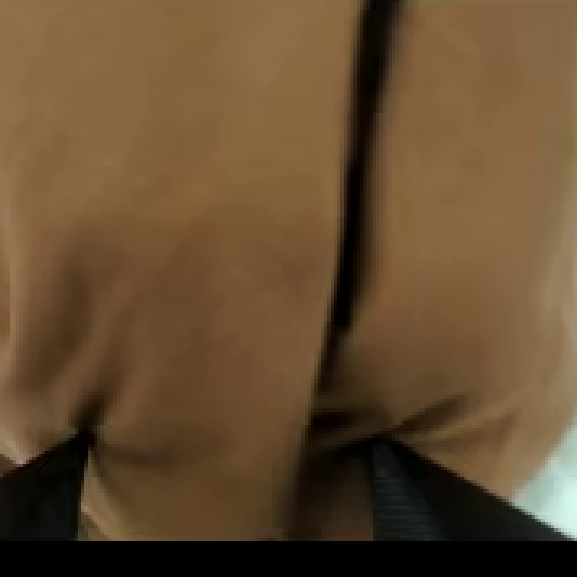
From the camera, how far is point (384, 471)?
186 millimetres

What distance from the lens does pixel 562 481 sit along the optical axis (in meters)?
0.21

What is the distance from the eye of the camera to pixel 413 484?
16.7 centimetres

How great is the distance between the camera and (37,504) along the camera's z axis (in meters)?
0.15

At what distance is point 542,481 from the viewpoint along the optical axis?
0.21 meters

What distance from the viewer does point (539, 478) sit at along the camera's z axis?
8.18 inches
